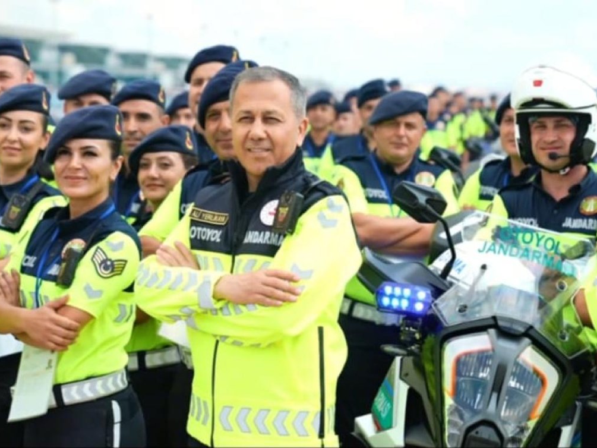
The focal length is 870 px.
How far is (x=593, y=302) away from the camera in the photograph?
2.79 metres

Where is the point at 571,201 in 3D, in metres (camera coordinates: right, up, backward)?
(1.23, 0.10, -3.96)

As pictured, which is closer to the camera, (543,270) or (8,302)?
(543,270)

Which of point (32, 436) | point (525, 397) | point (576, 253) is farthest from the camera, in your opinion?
point (32, 436)

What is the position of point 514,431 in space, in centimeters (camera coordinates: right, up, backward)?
(58, -56, -238)

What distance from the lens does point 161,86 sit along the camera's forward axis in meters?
5.59

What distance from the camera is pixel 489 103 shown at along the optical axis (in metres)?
26.4

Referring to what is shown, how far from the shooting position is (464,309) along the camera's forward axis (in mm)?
2625

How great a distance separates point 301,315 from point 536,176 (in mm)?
1842

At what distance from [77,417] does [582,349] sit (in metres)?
1.98

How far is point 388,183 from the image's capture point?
4.87 metres

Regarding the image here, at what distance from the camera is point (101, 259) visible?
3446 mm

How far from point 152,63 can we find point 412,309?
50.4m

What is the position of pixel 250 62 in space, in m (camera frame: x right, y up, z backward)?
(-0.25, 0.83, -4.50)

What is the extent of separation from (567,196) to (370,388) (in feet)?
4.61

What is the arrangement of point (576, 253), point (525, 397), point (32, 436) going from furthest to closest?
point (32, 436) → point (576, 253) → point (525, 397)

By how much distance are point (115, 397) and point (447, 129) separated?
14451mm

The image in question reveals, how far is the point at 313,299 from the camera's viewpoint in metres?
2.77

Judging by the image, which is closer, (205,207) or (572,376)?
(572,376)

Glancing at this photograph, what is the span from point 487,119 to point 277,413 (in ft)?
65.0

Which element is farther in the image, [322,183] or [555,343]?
[322,183]

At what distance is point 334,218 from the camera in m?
2.88

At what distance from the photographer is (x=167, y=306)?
293 centimetres
